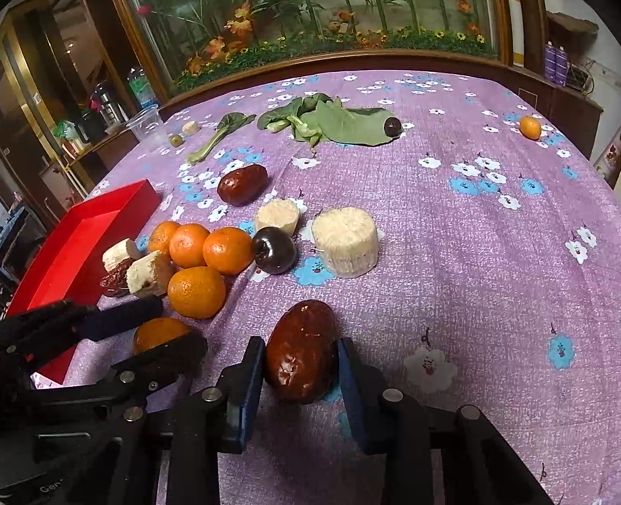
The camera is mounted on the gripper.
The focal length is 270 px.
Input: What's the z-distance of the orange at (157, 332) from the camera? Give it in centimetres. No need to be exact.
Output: The orange at (157, 332) sits about 12 centimetres away.
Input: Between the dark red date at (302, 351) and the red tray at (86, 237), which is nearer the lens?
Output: Looks like the dark red date.
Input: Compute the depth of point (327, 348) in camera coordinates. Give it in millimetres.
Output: Approximately 109 millimetres.
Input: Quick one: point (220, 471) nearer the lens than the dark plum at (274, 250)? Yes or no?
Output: Yes.
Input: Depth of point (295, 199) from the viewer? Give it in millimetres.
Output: I'd estimate 213 millimetres.
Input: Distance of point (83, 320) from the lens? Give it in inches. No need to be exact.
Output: I'd estimate 4 inches.
